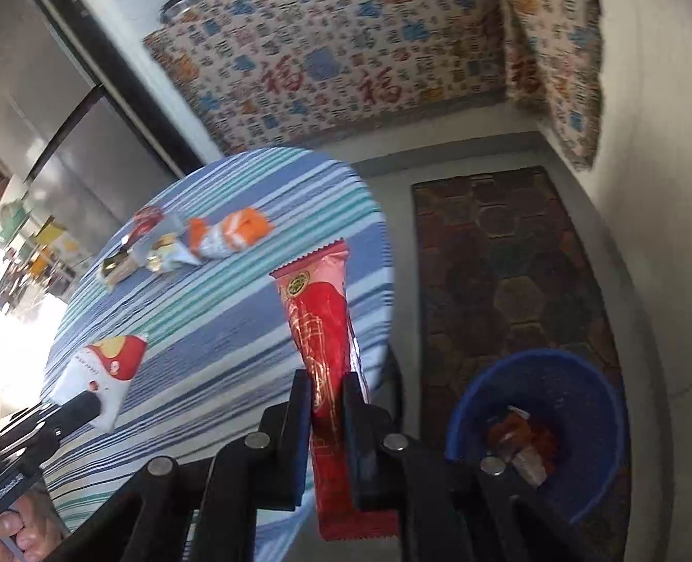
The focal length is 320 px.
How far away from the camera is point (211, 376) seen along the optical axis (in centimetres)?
26.2

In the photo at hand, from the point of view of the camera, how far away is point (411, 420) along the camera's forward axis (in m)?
0.609

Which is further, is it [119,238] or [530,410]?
[119,238]

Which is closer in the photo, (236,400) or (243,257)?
(236,400)

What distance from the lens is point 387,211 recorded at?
995mm

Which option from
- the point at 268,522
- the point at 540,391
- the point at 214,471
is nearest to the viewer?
the point at 214,471

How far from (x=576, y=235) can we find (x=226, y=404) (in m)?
0.910

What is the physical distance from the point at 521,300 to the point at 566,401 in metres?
0.305

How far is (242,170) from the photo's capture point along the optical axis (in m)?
0.486

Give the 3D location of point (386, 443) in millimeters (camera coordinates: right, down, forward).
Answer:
(10, 38, 68)

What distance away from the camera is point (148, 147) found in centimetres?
85.0

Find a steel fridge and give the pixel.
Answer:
(47, 109)

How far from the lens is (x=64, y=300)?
164.5 cm

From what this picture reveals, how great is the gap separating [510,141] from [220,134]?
96.3 centimetres

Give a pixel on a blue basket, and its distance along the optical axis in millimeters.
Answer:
(547,428), 468 millimeters

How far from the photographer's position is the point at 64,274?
1.542 meters

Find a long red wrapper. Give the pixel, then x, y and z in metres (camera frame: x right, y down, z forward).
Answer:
(325, 346), at (-0.007, 0.023, 0.108)

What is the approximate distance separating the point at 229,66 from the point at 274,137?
281 mm

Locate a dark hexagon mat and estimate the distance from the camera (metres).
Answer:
[511, 269], 0.729 metres

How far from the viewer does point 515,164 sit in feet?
3.065

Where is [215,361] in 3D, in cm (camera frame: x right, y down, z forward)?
(-12.1, 7.5, 27.1)
